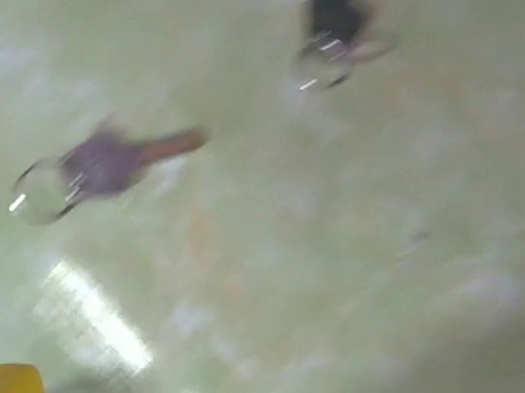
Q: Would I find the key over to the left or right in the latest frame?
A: Left.
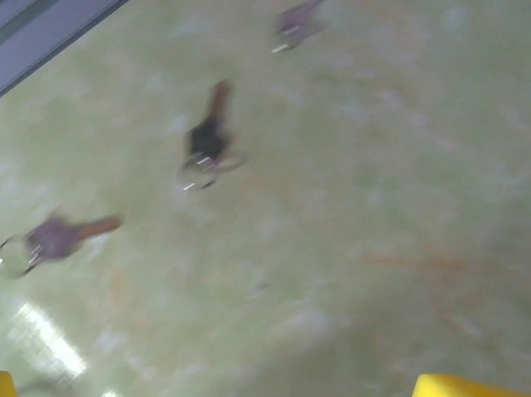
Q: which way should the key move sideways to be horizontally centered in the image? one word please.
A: Right.
